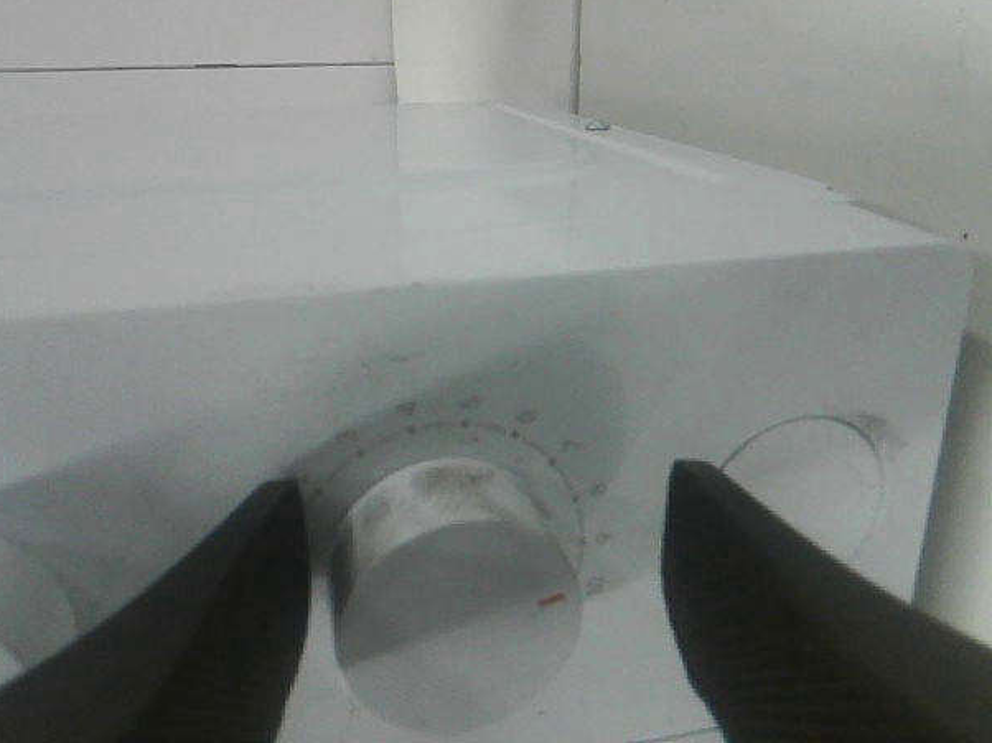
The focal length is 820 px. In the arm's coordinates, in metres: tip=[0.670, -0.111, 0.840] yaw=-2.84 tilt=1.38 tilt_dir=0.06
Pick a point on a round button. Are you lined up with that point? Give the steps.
Round button: pixel (803, 480)
Spot straight below the gripper: (467, 531)
Offset right in the image ≈ -0.005 m, ignoring height (the point only appears right of the landing spot because of the viewpoint)
Offset up in the image ≈ 0.003 m
Image right, in the arm's axes = (cos(yaw), sin(yaw)) = (cos(-2.84), sin(-2.84)) = (-0.955, -0.297)
Image up, in the arm's axes = (-sin(yaw), cos(yaw)) = (0.297, -0.955)
Move = offset right · image right + offset up · image up = -0.005 · (-0.955, -0.297) + 0.003 · (0.297, -0.955) = (0.006, -0.001) m
Target = tip + move = (0.670, -0.111) + (0.006, -0.001) = (0.676, -0.112) m
Length of the move = √(0.006² + (-0.001)²) = 0.006 m
Lined up (within 0.02 m)? 0.006 < 0.02, so yes
